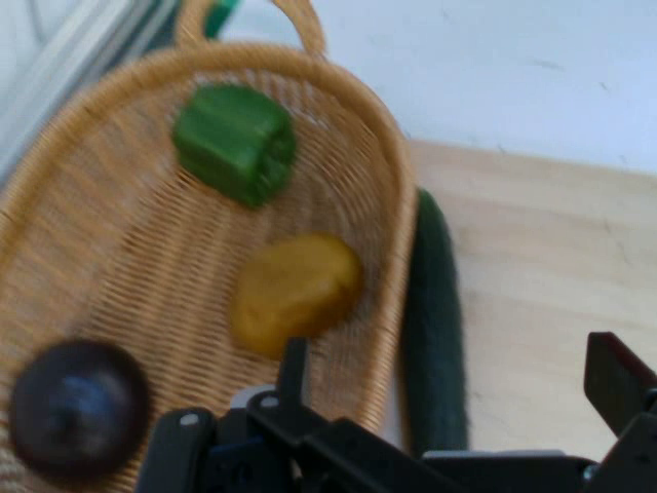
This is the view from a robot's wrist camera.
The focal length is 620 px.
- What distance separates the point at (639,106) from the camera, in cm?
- Roughly 47.8 cm from the viewpoint.
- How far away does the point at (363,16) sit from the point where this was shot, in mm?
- Estimated at 562 mm.
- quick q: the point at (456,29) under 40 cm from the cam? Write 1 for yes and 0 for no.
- 0
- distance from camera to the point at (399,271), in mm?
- I'd estimate 346 mm.
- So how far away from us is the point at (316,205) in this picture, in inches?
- It's 17.9 in away.
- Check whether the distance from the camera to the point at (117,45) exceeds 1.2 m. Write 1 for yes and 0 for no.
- 0
